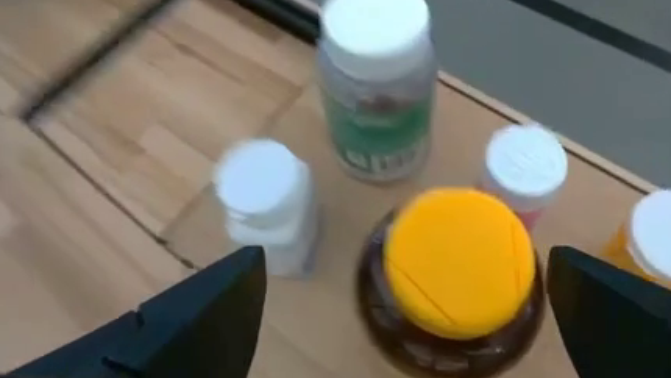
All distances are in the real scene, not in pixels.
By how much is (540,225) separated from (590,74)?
129.4cm

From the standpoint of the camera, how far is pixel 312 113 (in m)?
0.350

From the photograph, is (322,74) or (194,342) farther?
(322,74)

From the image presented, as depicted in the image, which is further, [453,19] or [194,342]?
[453,19]

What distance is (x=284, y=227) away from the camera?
244 mm

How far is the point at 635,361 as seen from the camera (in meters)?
0.075

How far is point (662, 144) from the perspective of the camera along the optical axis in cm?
127.9

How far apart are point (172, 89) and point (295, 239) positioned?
0.238m

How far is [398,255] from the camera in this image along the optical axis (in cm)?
15.7

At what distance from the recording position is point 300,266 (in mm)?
283

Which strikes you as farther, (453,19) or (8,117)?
(453,19)

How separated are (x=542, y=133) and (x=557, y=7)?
1497 millimetres

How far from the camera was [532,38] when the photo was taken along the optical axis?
1.464 metres

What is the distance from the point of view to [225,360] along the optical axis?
8.5 centimetres

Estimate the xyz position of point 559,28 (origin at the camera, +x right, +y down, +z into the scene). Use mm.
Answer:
(673, -481, 1471)

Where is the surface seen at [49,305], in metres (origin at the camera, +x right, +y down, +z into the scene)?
(-0.195, 0.079, 0.356)

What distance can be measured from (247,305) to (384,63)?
15.8 cm

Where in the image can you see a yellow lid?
(459, 269)
